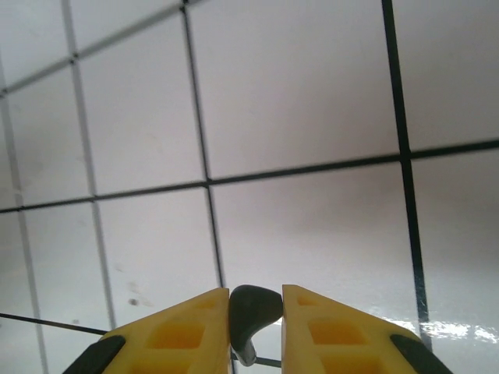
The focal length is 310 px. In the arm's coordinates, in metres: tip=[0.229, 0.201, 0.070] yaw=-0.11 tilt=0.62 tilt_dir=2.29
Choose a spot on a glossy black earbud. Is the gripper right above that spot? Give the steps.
Glossy black earbud: pixel (253, 308)
Spot straight below the gripper: (256, 303)
Offset right in the picture ~ 0.001 m
Offset up in the picture ~ 0.000 m
Picture right, in the arm's axes = (cos(yaw), sin(yaw)) = (cos(-0.11), sin(-0.11)) = (0.994, -0.110)
Picture up, in the arm's axes = (-sin(yaw), cos(yaw)) = (0.110, 0.994)
Move = offset right * picture right + offset up * picture up = 0.001 * (0.994, -0.110) + 0.000 * (0.110, 0.994) = (0.001, 0.000) m
New position = tip + move = (0.229, 0.201) + (0.001, 0.000) = (0.230, 0.201) m
Length of the move = sqrt(0.001**2 + 0.000**2) = 0.001 m
Lined up (within 0.02 m)? 0.001 < 0.02, so yes
